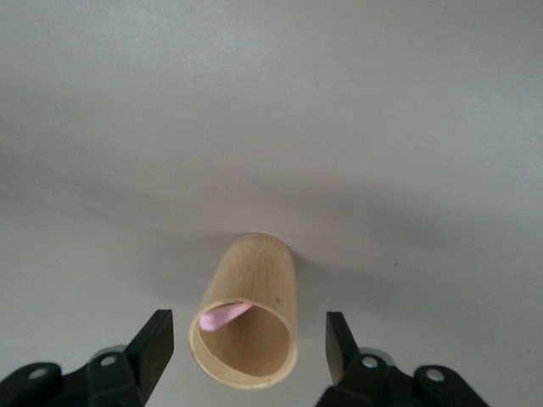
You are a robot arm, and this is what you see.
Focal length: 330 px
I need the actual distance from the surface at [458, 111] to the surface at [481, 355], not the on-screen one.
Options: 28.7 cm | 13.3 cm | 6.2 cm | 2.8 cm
28.7 cm
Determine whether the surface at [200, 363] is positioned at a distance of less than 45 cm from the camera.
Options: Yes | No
Yes
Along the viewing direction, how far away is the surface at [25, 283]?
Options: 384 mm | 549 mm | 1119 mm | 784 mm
384 mm
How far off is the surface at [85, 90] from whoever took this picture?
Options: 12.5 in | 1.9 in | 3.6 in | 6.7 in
12.5 in
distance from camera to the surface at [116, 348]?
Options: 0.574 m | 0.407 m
0.407 m
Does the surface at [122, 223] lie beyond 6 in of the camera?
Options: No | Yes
Yes
